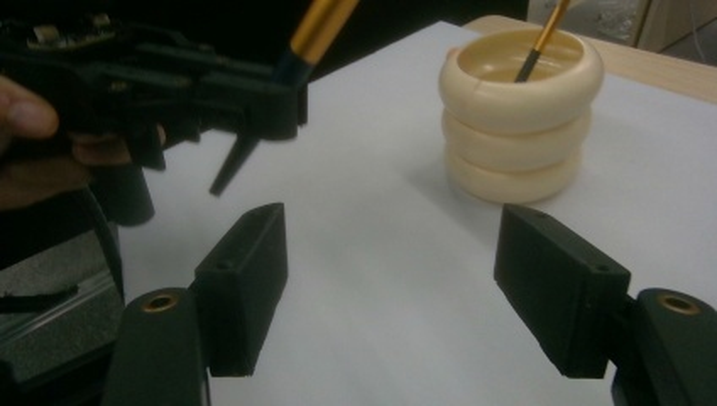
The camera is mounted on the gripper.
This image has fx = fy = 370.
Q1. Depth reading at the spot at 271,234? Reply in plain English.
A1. The estimated depth of the spot at 271,234 from the camera is 87 mm.

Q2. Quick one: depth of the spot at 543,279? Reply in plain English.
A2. The distance from the camera to the spot at 543,279 is 82 mm.

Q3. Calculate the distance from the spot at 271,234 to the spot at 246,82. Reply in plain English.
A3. A string stretched from the spot at 271,234 to the spot at 246,82 would measure 94 mm.

